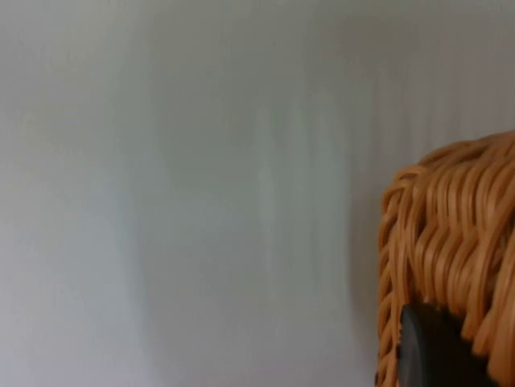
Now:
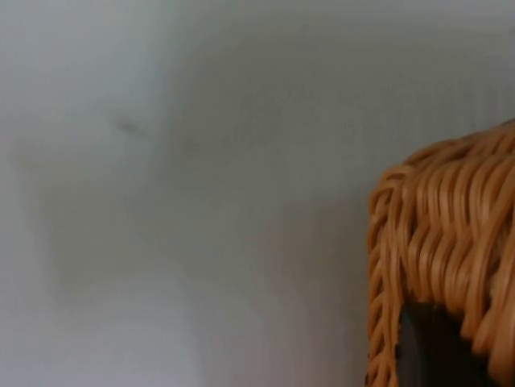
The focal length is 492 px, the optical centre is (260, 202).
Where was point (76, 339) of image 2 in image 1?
out of view
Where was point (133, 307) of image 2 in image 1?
out of view
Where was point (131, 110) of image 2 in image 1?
out of view
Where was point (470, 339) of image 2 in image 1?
on the gripper
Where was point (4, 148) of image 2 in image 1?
out of view
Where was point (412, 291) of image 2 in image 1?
moved
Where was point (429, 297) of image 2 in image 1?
moved
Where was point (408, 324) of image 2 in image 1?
on the gripper
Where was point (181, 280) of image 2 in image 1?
out of view
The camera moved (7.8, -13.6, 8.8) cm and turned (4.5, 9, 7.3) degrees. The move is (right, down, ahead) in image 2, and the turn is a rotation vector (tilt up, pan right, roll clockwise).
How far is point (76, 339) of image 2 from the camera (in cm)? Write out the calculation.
Same point in image 1: out of view, so can't triangulate
Estimated depth ≈ 13.4 cm
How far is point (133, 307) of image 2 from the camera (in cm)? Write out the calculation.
Same point in image 1: out of view, so can't triangulate
Estimated depth ≈ 14.1 cm
